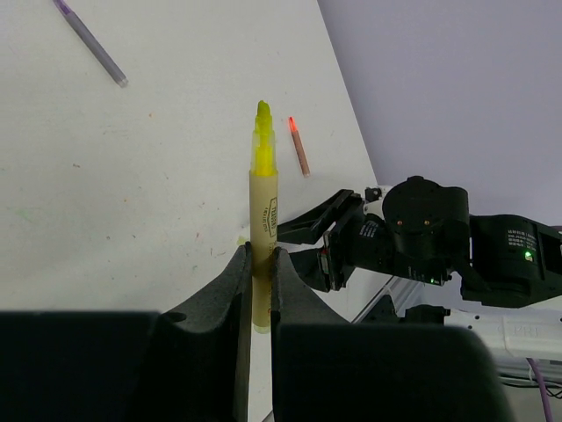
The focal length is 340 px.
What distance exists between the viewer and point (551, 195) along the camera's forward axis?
643 mm

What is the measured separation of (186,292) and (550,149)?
2.230 ft

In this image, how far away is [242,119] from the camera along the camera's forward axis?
51.0cm

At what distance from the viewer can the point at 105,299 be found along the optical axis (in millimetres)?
326

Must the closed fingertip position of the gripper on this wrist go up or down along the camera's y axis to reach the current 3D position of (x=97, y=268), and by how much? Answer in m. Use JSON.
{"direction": "down", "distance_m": 0.035}

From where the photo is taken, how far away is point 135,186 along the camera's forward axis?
14.58 inches

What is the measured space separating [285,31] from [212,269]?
0.473 m

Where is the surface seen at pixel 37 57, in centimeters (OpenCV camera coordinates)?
(-23.1, -14.8, 32.3)

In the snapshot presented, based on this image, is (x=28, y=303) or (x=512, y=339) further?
(x=512, y=339)

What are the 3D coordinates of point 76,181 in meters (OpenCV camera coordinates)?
(-0.195, -0.031, 0.328)

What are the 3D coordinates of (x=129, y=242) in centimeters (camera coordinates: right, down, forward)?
(-15.5, 3.0, 35.3)

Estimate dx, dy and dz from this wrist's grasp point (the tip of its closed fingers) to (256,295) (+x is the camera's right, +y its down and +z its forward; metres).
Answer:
(-0.004, 0.019, 0.003)

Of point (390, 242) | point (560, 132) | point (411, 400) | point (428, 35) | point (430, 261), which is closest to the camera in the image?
point (411, 400)

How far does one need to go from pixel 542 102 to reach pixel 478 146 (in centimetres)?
12.4

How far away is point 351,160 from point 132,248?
50.2 centimetres

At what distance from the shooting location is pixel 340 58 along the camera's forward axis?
2.695ft

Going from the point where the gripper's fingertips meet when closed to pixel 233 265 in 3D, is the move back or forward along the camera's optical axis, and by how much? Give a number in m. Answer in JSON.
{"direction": "back", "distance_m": 0.032}

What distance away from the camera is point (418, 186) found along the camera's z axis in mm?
308

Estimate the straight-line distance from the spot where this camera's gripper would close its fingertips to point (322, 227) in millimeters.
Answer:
244

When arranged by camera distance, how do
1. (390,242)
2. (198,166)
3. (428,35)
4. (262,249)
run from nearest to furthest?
(262,249) < (390,242) < (198,166) < (428,35)

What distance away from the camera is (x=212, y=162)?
45.3 centimetres

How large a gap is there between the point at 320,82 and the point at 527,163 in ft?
1.410

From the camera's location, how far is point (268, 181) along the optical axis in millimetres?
127

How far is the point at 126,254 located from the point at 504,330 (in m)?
0.499

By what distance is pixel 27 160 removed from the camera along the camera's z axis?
30.2 centimetres

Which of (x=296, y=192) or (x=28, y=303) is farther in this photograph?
(x=296, y=192)

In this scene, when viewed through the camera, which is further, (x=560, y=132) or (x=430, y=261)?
(x=560, y=132)
